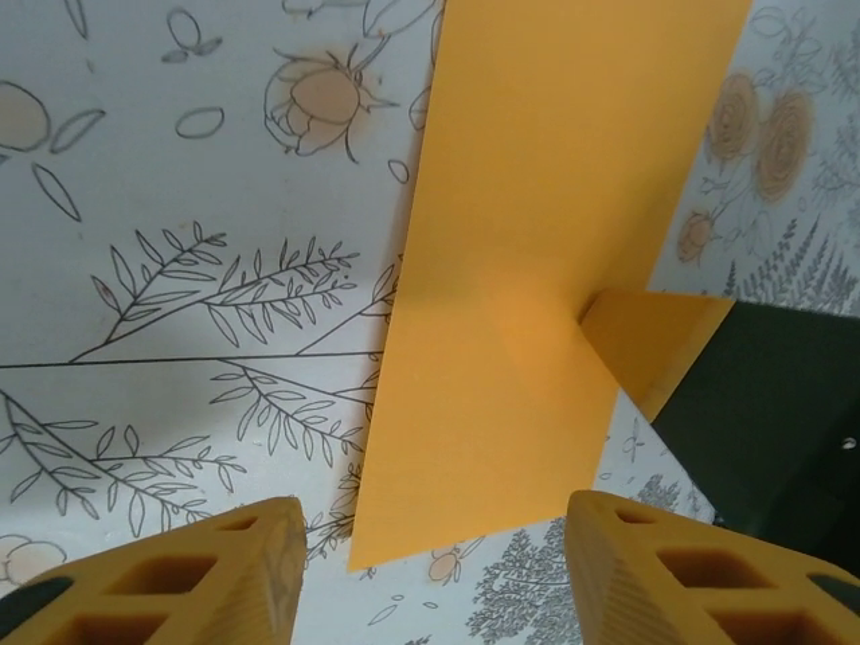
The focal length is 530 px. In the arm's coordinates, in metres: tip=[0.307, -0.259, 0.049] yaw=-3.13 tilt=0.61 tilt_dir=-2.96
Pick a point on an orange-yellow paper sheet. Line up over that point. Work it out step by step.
Orange-yellow paper sheet: at (571, 104)
Spot straight below the gripper: (340, 426)
Error right in the picture ≈ 0.067 m
Error up in the picture ≈ 0.070 m
Picture right, in the arm's axes = (cos(yaw), sin(yaw)) = (cos(-3.13), sin(-3.13)) = (-1.000, -0.012)
Picture up, in the arm's axes = (-sin(yaw), cos(yaw)) = (0.012, -1.000)
Move = error right × picture right + error up × picture up = 0.067 × (-1.000, -0.012) + 0.070 × (0.012, -1.000) = (-0.066, -0.071) m
New position = tip + move = (0.307, -0.259) + (-0.066, -0.071) = (0.241, -0.330) m
Length of the move = √((-0.066)² + (-0.071)²) = 0.097 m
Lined up before moving (within 0.02 m)? 0.097 ≥ 0.02, so no
